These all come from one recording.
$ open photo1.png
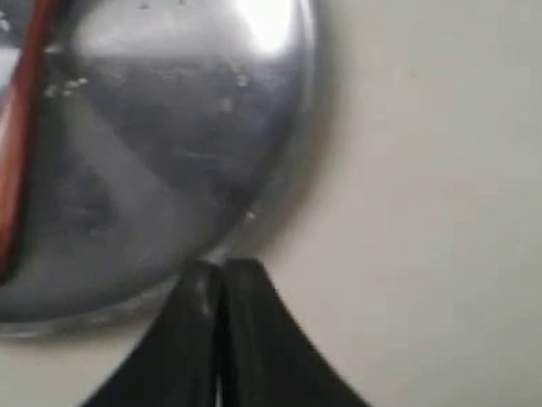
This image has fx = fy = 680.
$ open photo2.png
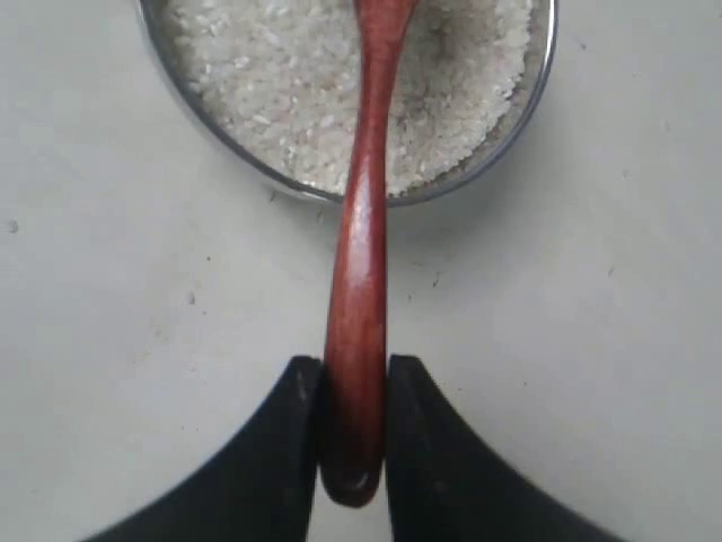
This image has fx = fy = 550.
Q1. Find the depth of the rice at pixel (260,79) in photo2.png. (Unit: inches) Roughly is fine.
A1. Roughly 6 inches from the viewpoint.

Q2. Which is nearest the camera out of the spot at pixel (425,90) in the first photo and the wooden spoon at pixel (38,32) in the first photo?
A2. Closer: the wooden spoon at pixel (38,32) in the first photo

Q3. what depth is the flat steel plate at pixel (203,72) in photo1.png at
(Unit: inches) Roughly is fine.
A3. 10 inches.

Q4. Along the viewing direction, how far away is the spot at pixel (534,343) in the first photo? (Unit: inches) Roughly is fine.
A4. 11 inches from the camera.

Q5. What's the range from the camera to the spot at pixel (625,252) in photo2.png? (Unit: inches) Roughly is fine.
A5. The depth is 12 inches.

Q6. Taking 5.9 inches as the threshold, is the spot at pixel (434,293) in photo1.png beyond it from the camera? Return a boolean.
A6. True

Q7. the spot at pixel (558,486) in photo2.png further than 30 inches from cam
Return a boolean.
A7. False

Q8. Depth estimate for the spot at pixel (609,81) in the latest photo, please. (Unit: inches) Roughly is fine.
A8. Depth: 12 inches.

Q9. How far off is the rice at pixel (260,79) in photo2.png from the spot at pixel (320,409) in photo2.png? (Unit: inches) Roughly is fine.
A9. Roughly 4 inches.

